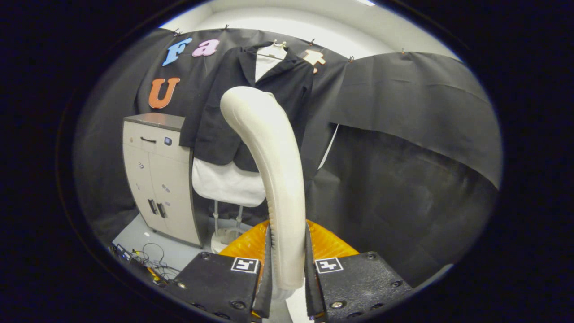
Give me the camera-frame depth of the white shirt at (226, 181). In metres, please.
Close to 0.540 metres.
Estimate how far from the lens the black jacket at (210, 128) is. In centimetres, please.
45.1 centimetres from the camera.
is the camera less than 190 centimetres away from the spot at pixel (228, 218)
Yep.
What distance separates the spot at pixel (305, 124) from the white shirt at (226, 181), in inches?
Approximately 18.4 inches.
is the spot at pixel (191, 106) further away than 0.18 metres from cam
Yep.
